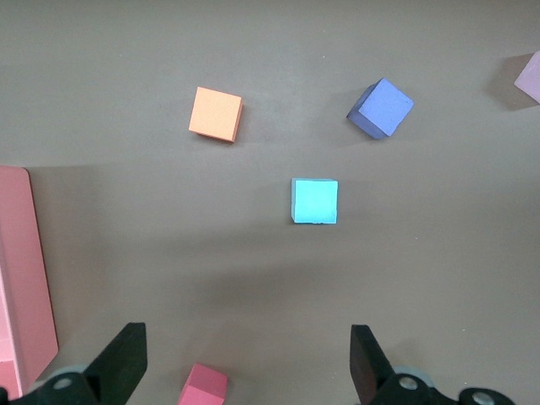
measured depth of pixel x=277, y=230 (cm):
55
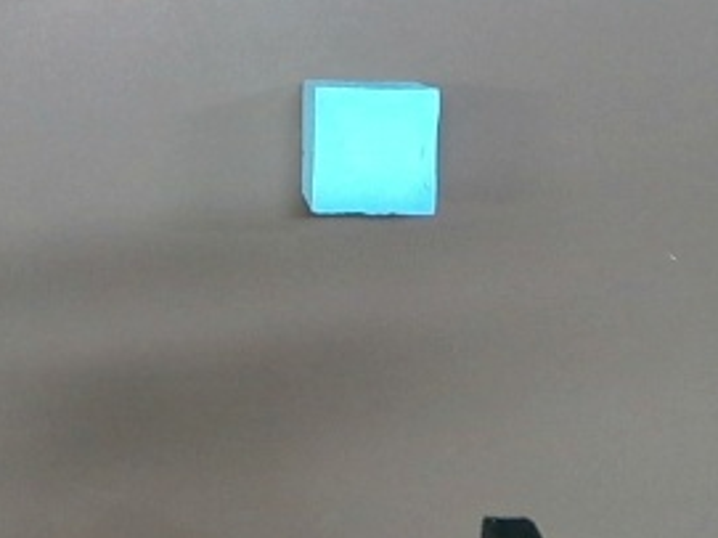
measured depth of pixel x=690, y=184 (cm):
58
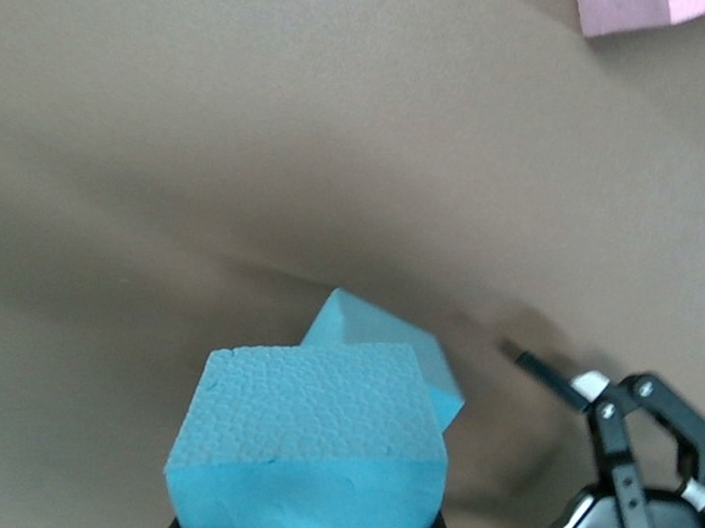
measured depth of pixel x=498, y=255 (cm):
28
